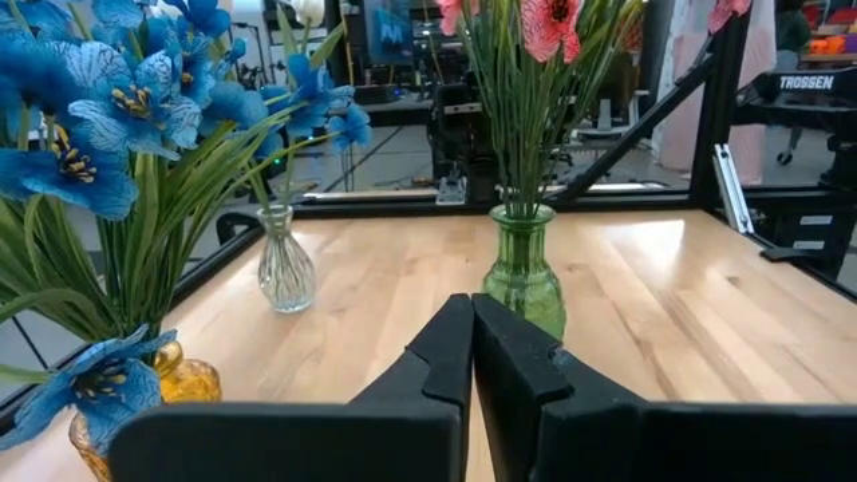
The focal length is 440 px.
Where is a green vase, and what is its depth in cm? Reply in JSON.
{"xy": [522, 283], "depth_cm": 33.8}
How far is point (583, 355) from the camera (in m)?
0.39
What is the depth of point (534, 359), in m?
0.07
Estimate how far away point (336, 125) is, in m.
0.30
